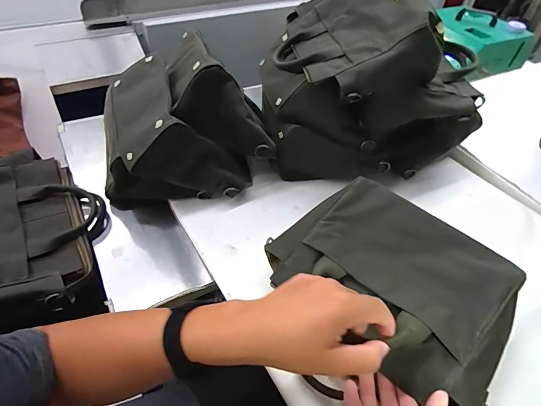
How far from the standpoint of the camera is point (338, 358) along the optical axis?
29.3 cm

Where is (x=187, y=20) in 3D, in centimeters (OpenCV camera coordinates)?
(-24.9, -54.7, 104.2)

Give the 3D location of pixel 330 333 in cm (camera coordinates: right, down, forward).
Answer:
(4.9, 10.8, 29.2)

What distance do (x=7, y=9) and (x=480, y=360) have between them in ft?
5.355

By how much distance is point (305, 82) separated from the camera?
56.6cm

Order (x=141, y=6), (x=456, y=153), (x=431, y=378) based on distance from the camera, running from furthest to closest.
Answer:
(x=141, y=6) → (x=456, y=153) → (x=431, y=378)

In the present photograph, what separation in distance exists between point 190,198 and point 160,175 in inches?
3.08

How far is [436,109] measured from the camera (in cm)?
58.7

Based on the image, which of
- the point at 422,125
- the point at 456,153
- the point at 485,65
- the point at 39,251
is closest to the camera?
the point at 39,251

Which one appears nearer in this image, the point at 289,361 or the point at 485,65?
the point at 289,361

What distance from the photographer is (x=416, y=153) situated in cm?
69.0

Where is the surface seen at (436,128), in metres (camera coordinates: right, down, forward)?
(0.305, -0.139, 0.661)

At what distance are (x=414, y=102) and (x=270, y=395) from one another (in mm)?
548

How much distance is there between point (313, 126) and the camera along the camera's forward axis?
2.026 feet

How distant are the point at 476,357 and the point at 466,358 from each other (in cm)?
1.3

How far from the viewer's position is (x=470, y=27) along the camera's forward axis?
4.129 feet

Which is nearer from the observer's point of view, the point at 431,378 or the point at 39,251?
the point at 431,378

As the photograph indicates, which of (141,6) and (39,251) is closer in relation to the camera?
(39,251)

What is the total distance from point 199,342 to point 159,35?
0.983 meters

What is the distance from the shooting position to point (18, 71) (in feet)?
2.818

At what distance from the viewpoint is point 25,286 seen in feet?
1.524

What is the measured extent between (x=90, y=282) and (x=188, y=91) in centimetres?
31.5

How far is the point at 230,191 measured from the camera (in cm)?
59.8
